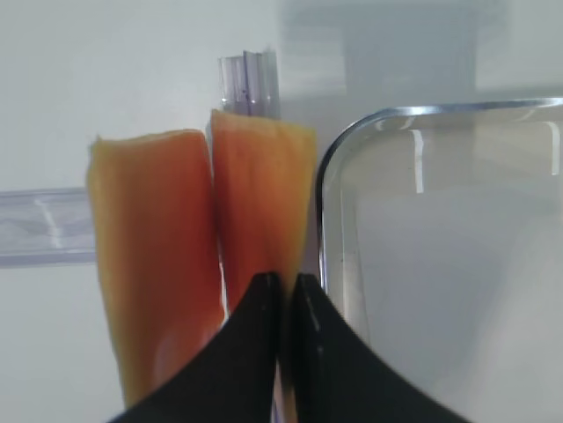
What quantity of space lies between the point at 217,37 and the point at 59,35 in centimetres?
6.4

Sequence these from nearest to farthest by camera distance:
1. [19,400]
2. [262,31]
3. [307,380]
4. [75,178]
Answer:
[307,380]
[262,31]
[75,178]
[19,400]

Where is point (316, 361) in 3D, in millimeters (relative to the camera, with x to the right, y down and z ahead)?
(6, 30, 76)

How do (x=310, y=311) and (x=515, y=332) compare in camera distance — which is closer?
(x=310, y=311)

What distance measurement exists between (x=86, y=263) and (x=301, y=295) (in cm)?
13.7

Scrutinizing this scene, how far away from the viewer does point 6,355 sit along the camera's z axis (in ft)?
0.71

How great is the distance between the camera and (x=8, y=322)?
0.691 ft

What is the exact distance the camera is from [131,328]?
97 millimetres

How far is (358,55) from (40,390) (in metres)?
0.22

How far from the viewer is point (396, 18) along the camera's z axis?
0.540ft

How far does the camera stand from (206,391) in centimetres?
6.5

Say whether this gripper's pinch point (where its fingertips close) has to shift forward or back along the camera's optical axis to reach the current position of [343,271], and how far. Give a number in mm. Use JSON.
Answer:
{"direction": "forward", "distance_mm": 70}

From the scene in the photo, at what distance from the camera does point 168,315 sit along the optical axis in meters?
0.11

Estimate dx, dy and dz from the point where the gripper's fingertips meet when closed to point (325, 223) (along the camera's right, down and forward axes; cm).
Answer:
(1.7, -1.4, 6.4)

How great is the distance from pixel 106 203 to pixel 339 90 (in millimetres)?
110

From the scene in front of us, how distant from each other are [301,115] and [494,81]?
0.248 ft

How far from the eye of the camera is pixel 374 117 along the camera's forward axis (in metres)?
0.17

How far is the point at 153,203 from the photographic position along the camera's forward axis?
0.11 metres

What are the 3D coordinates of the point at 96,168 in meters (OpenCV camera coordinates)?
(-0.039, -0.005, 0.091)

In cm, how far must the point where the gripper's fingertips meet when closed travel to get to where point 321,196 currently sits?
6.8

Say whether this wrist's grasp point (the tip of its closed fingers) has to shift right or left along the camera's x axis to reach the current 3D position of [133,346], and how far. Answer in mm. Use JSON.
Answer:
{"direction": "left", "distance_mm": 34}

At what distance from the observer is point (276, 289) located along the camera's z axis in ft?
0.35

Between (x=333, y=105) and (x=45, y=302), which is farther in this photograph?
(x=45, y=302)

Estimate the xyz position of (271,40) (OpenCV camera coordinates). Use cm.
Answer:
(-0.4, -5.9, 16.9)

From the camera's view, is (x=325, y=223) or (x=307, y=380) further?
(x=325, y=223)

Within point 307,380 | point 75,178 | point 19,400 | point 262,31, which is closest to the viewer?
point 307,380
